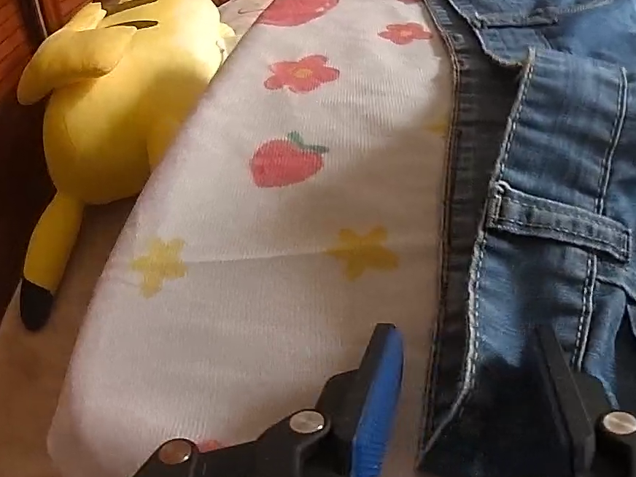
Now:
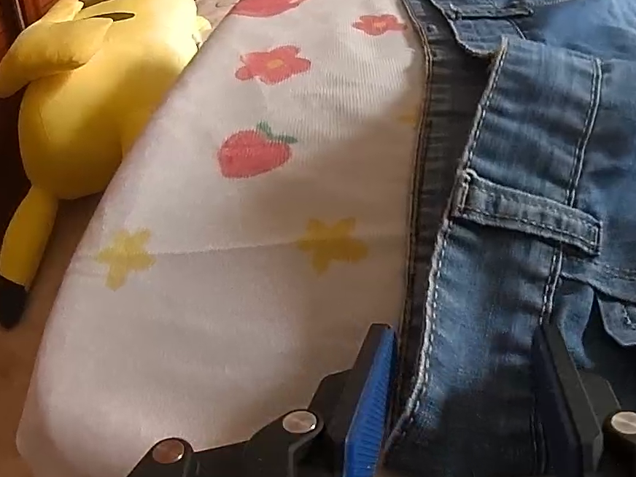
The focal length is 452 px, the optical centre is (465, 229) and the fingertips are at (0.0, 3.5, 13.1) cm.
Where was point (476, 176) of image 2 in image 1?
[509, 188]
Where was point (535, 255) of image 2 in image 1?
[571, 260]
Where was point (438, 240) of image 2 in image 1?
[475, 251]
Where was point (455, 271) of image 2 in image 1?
[493, 281]
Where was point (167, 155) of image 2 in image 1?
[198, 165]
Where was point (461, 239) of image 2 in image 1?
[497, 250]
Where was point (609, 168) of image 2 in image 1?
[635, 176]
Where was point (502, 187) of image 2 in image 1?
[534, 198]
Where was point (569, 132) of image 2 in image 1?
[596, 142]
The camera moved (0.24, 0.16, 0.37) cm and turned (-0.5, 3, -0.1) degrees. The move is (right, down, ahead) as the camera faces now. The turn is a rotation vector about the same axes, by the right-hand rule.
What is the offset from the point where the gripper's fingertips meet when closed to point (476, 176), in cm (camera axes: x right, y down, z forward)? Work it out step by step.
Match in image 1: (509, 188)
Lens distortion: small
With the camera's turn undone = (509, 188) rotated by (0.5, -3, 0.1) degrees = (485, 184)
Parallax in x = 485 - 476 = 9 px, too small to triangulate
Depth: about 15.8 cm
Right of the camera = (x - centre x) * depth / focal length = (476 - 465) * 15.8 / 452 = 0.4 cm
Down from the camera = (y - centre y) * depth / focal length = (176 - 229) * 15.8 / 452 = -1.9 cm
From the fingertips = (right, down, depth) - fingertips = (0.4, -1.9, 15.8) - (0.0, 3.5, 13.1) = (0.4, -5.4, 2.7) cm
Is that point where the fingertips would close? no
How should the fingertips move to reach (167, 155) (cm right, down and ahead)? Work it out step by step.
Match in image 1: (198, 165)
Lens distortion: too large to triangulate
Depth: about 16.6 cm
Right of the camera: about -13.1 cm
Down from the camera: about -3.2 cm
From the fingertips = (right, down, depth) - fingertips = (-13.1, -3.2, 16.6) - (0.0, 3.5, 13.1) = (-13.1, -6.7, 3.5) cm
Is that point where the fingertips would close? no
